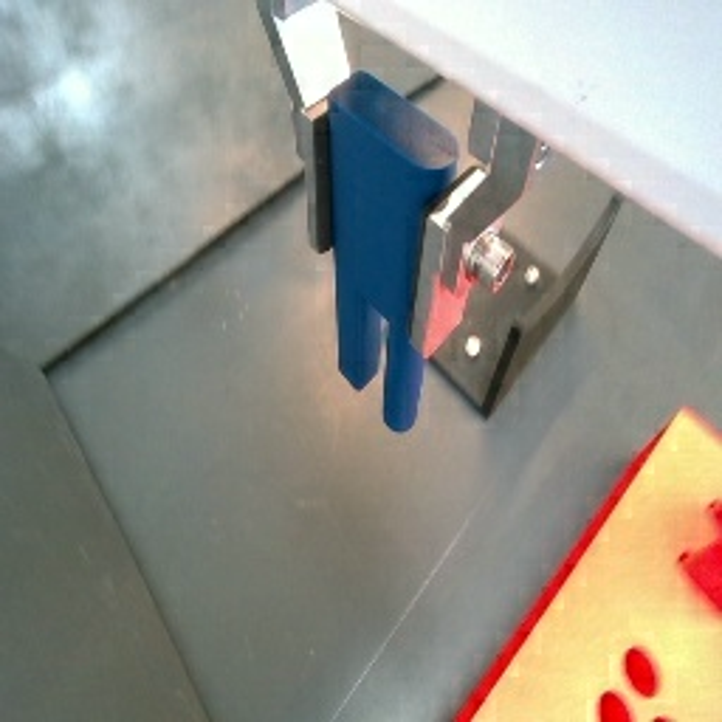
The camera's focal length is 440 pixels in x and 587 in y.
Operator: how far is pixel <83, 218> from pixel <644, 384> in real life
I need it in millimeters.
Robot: 408 mm.
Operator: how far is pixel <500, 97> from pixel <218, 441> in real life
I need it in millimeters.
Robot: 252 mm.
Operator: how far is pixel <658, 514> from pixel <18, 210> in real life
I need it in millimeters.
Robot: 404 mm.
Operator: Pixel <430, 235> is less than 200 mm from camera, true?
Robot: Yes.
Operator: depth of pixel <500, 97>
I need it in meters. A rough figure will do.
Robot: 0.07 m.
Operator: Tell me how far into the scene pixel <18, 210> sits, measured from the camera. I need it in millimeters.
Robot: 289 mm.
